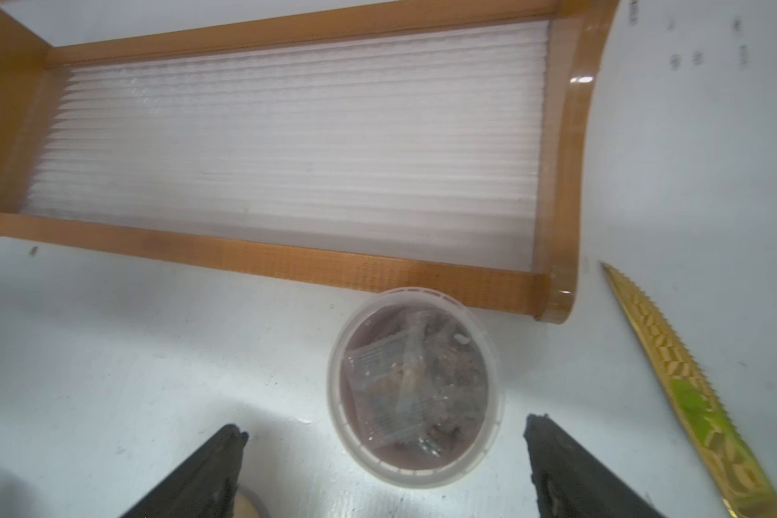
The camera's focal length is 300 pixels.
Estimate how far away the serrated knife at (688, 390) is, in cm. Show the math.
True size ≈ 2.0 cm
Opposite edges: (669, 401), (707, 380)
Size in the image = √((707 - 669)² + (401 - 380)²) = 43 px
Distance = focal length · true size / size in the image = 300 · 2.0 / 43 = 14.0 cm
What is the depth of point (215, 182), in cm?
24.6
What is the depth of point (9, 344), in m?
0.269
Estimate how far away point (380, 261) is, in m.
0.182
